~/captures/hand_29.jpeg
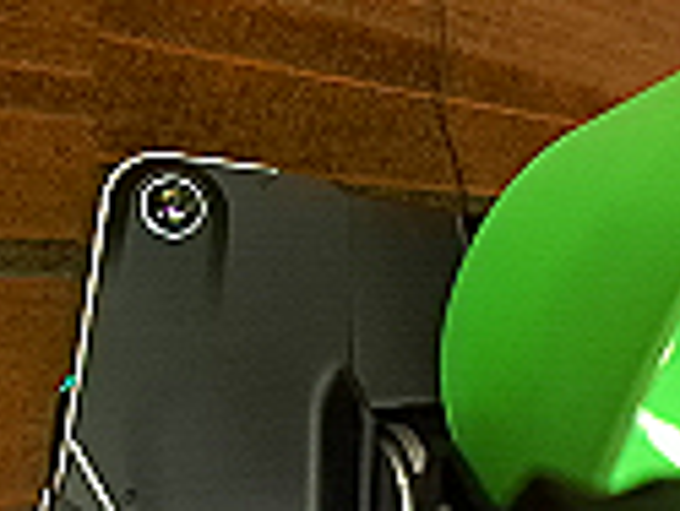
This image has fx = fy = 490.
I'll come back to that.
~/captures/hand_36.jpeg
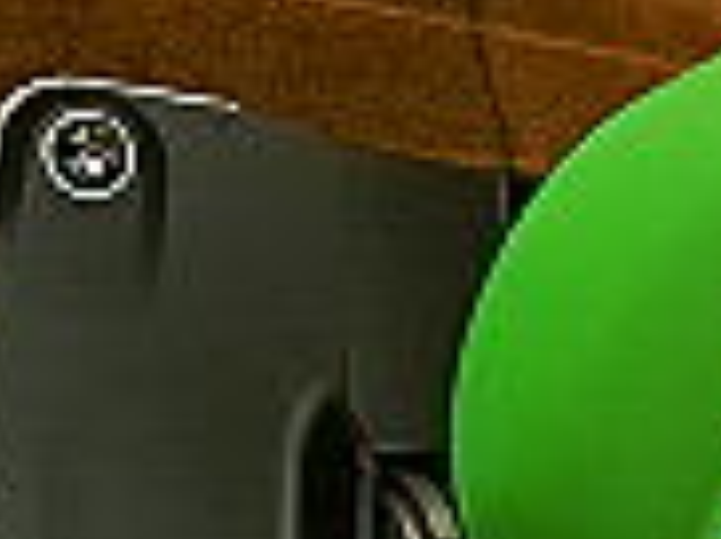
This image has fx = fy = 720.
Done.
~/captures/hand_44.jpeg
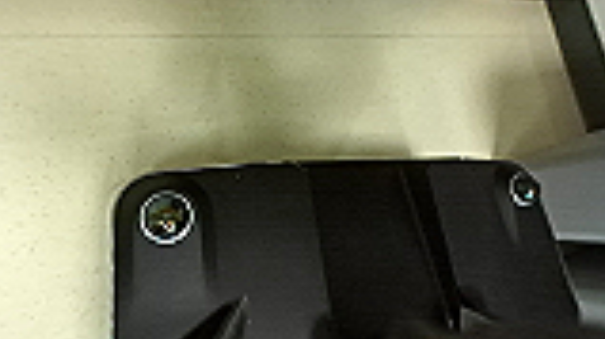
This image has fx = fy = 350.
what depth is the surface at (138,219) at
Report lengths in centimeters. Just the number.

35.3

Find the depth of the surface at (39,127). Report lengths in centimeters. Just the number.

60.0

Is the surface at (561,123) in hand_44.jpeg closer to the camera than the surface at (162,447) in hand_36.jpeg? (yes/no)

no

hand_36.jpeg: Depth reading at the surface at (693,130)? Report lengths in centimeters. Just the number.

11.0

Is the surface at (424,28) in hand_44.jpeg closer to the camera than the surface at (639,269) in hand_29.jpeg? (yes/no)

no

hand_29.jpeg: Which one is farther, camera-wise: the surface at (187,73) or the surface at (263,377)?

surface at (187,73)

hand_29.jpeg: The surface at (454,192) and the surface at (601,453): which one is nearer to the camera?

surface at (601,453)

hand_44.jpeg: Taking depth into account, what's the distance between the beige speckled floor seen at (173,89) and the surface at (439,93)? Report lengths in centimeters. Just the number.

69.6

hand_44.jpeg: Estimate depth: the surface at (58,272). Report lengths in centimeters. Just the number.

56.7

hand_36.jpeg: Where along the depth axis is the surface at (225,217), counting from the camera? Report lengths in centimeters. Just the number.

47.0

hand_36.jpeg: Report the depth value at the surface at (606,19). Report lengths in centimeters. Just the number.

105.4

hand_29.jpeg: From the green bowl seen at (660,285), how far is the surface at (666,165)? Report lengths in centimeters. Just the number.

2.6

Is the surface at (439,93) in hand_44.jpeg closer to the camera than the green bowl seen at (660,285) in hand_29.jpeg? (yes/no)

no

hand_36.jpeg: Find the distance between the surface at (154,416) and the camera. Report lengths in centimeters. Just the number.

42.6

